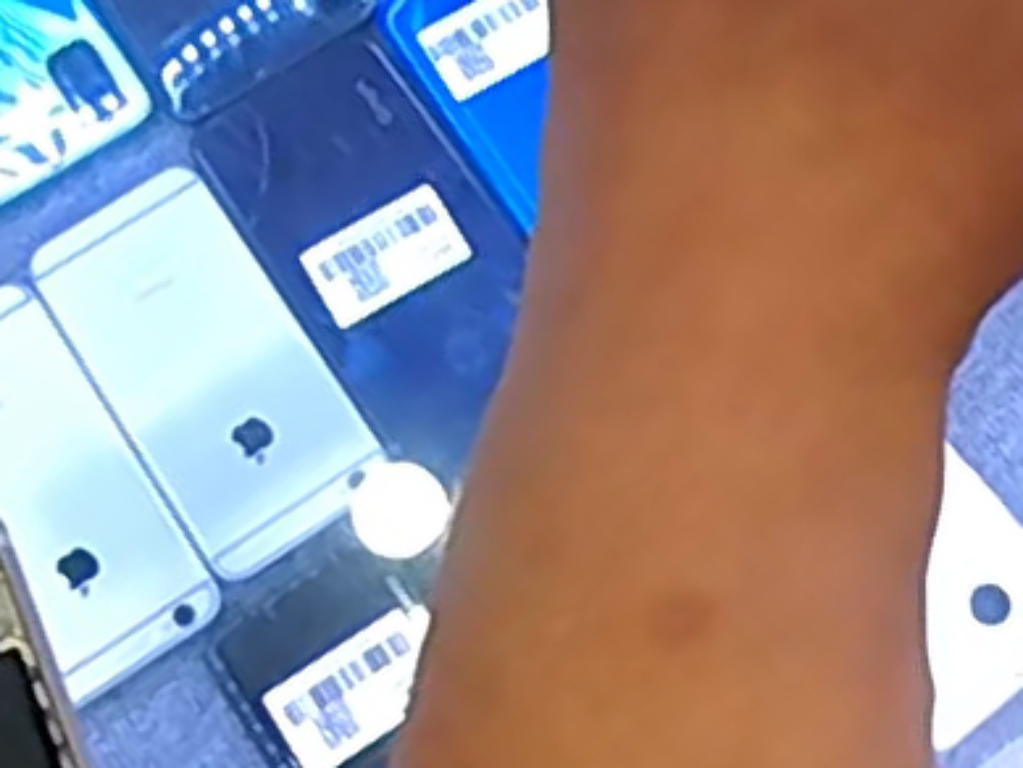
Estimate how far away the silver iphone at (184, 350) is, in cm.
51.6
